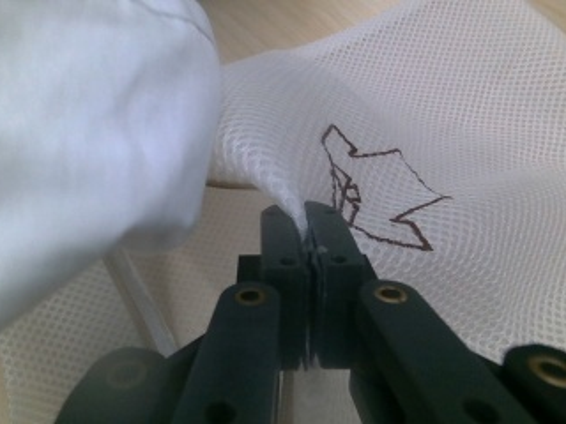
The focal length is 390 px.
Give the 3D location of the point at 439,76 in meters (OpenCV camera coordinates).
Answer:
(0.101, -0.087, 0.252)

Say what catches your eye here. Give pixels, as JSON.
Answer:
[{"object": "mesh bag", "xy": [464, 133]}, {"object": "white cloth", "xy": [23, 133]}]

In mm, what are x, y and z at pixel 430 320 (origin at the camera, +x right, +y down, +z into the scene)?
(25, 18, 66)

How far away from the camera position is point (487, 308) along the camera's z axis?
0.182 m

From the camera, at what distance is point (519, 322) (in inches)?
7.05

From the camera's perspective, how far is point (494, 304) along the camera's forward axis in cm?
18.3

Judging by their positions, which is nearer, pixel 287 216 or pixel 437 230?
pixel 287 216

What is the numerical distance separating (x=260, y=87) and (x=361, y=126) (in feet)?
0.206

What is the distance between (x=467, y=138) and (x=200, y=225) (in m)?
0.166

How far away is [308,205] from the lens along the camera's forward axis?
4.75 inches

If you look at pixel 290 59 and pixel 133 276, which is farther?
pixel 290 59

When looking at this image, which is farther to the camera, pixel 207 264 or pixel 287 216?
pixel 207 264

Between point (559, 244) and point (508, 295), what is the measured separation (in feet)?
0.143

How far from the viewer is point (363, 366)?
76 mm

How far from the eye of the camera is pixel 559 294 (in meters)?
0.187

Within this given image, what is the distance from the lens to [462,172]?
0.222 metres

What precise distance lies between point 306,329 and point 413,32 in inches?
9.72

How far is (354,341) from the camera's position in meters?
0.082
